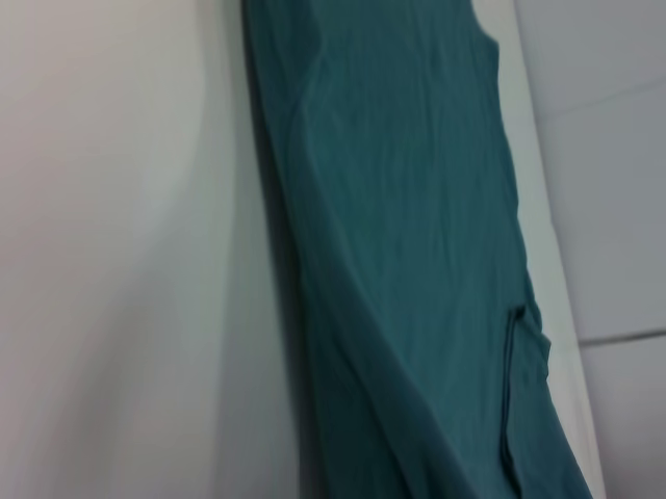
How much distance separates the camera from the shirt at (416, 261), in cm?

approximately 40.3cm

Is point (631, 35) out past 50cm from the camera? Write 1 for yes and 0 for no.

1

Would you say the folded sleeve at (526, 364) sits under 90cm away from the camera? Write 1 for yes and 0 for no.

1

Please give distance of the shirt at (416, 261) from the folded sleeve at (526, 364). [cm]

approximately 23.5cm

